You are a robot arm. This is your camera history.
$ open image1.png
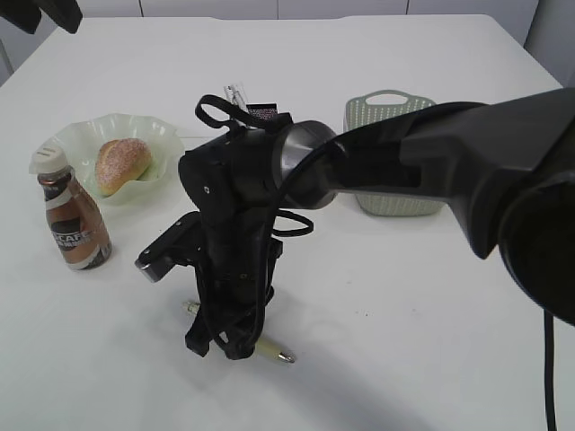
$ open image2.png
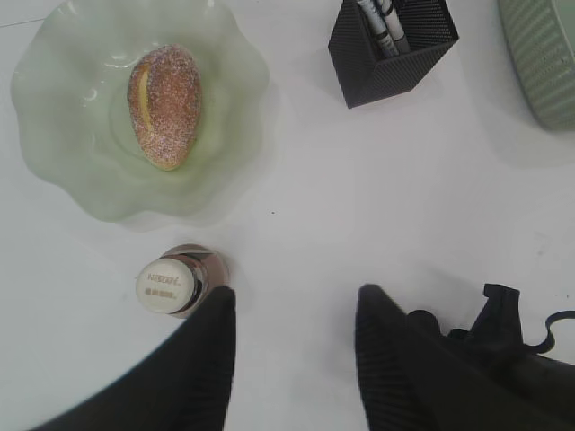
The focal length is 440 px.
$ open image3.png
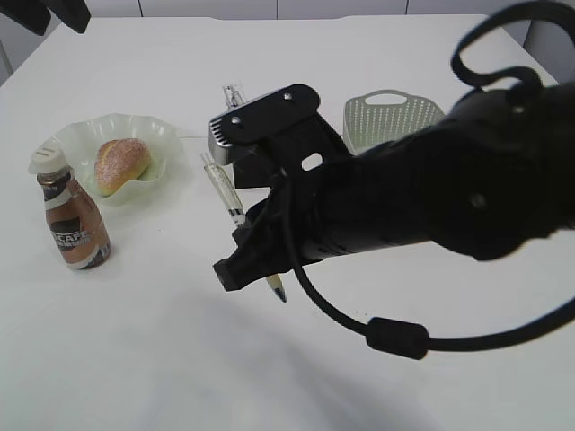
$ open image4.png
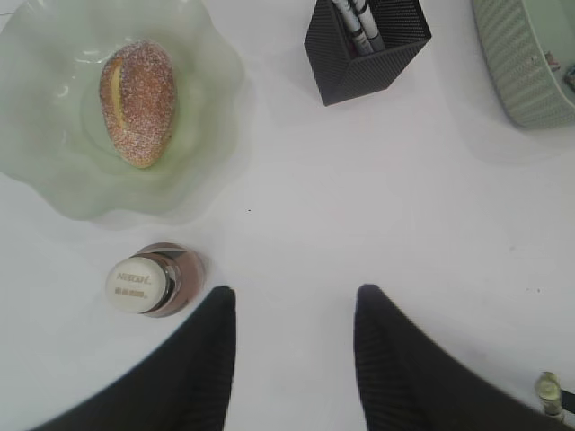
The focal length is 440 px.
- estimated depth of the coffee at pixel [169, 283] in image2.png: 10.2 inches
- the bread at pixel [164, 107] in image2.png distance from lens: 14.8 inches
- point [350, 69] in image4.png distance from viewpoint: 14.5 inches
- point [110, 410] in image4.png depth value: 2.6 inches
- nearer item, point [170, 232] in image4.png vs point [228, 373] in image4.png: Point [228, 373] in image4.png
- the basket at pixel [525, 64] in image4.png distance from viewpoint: 16.1 inches
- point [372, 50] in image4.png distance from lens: 16.2 inches
